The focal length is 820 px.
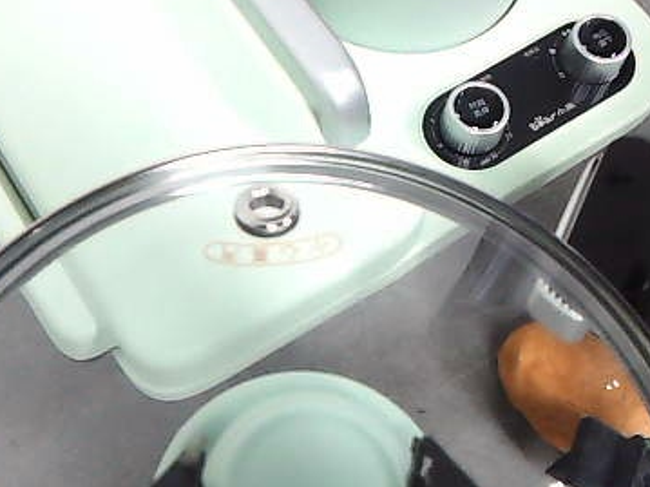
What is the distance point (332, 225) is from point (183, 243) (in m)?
0.07

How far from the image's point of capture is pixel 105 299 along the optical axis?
36.2 centimetres

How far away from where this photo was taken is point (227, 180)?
0.17 metres

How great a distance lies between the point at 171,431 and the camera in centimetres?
42.7

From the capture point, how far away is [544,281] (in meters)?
0.18

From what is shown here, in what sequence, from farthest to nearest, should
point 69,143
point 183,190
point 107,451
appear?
point 107,451, point 69,143, point 183,190

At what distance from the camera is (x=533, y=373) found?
405 mm

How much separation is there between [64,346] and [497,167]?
0.770ft

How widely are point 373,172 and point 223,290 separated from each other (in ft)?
0.66

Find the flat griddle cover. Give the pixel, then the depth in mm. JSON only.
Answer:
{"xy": [98, 76], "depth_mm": 408}

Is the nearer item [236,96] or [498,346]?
[236,96]

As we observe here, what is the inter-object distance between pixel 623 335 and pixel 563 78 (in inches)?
12.67

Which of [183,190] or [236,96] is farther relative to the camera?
[236,96]

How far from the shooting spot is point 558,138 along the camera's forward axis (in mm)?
446

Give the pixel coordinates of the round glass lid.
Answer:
(44, 439)

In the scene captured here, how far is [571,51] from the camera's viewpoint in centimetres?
45.2

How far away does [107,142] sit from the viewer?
39.3 centimetres

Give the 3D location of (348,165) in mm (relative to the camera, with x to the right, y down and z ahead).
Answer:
(5, -17, 177)

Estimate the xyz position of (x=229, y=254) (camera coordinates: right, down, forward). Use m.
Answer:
(-0.044, 0.005, 0.374)
